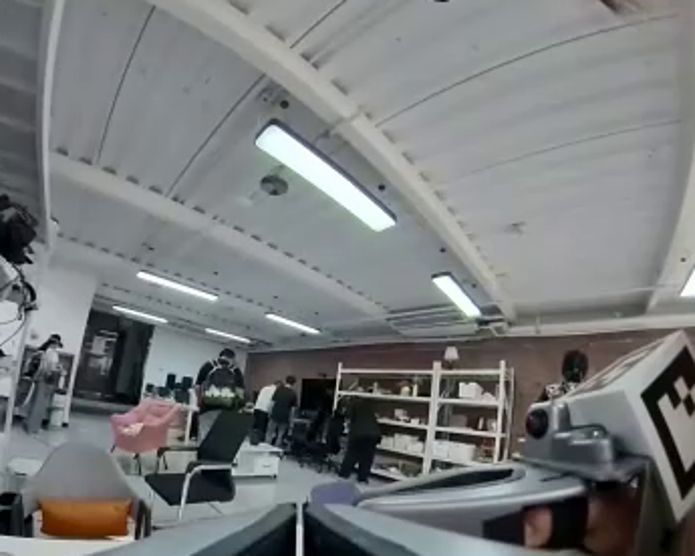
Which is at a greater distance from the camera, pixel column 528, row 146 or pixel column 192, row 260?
pixel column 192, row 260

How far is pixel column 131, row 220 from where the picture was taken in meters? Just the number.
3.12

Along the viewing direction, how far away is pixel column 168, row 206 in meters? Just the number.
2.81

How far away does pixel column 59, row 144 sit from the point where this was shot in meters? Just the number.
1.96

